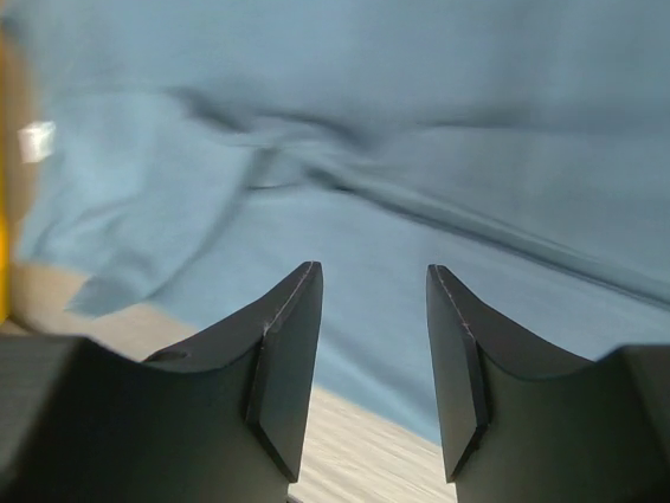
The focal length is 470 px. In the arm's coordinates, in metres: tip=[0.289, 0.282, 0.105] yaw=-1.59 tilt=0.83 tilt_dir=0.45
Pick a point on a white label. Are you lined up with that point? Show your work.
White label: at (38, 135)
Where the gripper would land if lowered vertically: (453, 231)
Error right in the image ≈ -0.333 m
Error up in the image ≈ 0.049 m
Image right, in the arm's axes = (cos(yaw), sin(yaw)) = (cos(-1.59), sin(-1.59)) = (-0.019, -1.000)
Image up, in the arm's axes = (-sin(yaw), cos(yaw)) = (1.000, -0.019)
Move = error right × image right + error up × image up = -0.333 × (-0.019, -1.000) + 0.049 × (1.000, -0.019) = (0.055, 0.332) m
Goal = tip + move = (0.289, 0.282) + (0.055, 0.332) = (0.344, 0.614) m
Length of the move = √(0.055² + 0.332²) = 0.337 m
Lined up (within 0.02 m)? 0.337 ≥ 0.02, so no
